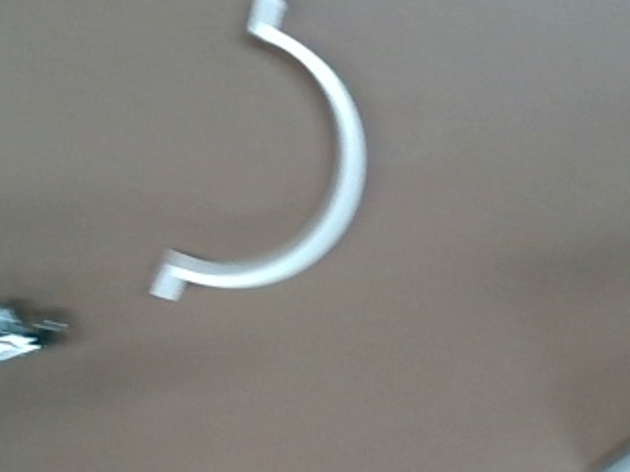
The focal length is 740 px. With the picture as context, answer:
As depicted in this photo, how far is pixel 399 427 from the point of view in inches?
20.93

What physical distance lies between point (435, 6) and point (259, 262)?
194 mm

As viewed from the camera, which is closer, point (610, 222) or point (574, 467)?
point (610, 222)

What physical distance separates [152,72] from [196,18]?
0.136 feet

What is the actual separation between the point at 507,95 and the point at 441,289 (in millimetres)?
135

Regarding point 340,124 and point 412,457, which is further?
point 412,457

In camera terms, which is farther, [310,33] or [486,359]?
[486,359]

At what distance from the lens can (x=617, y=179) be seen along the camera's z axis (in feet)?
1.665

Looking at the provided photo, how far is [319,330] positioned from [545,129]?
20.1 cm

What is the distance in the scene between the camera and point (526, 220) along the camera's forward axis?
0.506 metres

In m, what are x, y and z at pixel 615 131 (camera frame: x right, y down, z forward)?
(0.201, -0.069, 0.499)

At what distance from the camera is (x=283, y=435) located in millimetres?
521

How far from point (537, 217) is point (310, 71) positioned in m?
0.184

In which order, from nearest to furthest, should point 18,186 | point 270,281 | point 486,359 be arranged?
point 18,186
point 270,281
point 486,359

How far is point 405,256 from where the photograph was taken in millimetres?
501

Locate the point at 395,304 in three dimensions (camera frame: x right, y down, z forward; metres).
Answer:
(0.056, 0.048, 0.508)

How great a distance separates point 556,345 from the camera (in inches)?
20.95

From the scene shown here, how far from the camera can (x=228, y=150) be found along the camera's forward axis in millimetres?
470

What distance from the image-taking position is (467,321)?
51.8 centimetres

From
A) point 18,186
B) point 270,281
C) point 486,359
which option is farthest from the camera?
point 486,359

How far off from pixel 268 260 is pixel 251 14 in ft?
0.499

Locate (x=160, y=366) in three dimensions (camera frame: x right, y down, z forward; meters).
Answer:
(-0.106, 0.090, 0.497)

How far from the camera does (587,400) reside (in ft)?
1.794
